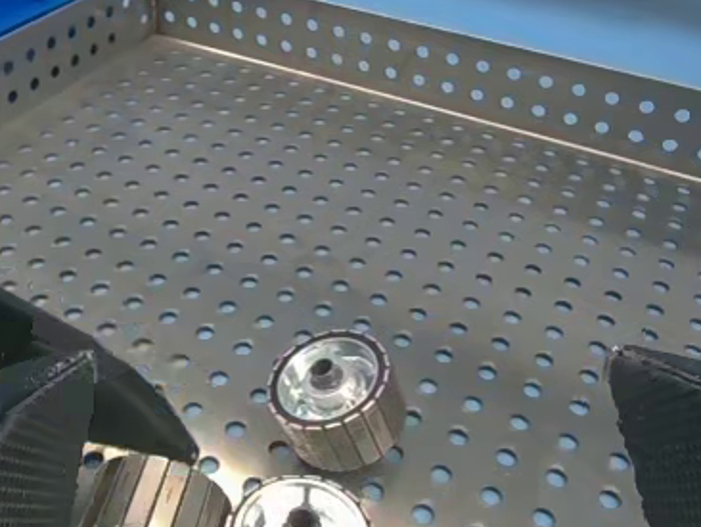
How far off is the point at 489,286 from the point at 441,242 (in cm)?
2.9

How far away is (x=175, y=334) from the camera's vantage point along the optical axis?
0.266 m

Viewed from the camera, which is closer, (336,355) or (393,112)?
(336,355)

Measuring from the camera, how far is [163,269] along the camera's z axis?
0.952 ft

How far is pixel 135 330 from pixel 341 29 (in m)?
0.208

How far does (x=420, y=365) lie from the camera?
269 mm

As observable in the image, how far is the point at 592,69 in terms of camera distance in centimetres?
36.1

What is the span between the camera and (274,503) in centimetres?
19.2

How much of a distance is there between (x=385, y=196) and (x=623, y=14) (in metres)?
0.257

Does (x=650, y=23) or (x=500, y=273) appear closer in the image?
(x=500, y=273)

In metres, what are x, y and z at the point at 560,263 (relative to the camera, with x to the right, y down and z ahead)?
(0.086, 0.000, 0.323)

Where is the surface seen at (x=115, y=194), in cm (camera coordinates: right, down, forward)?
(-10.1, -3.0, 32.0)

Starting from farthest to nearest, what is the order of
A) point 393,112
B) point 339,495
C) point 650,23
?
point 650,23 → point 393,112 → point 339,495

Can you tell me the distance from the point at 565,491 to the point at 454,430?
0.124 feet

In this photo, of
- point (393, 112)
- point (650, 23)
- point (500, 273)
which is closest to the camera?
point (500, 273)

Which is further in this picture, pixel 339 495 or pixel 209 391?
pixel 209 391

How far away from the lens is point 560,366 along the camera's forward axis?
0.277 meters

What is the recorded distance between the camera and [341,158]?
0.357 meters

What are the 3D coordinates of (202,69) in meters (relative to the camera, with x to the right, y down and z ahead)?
(-0.082, -0.107, 0.415)

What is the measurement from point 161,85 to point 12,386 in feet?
1.125

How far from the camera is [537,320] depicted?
294mm

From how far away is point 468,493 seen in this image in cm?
23.1

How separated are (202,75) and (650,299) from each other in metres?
0.252
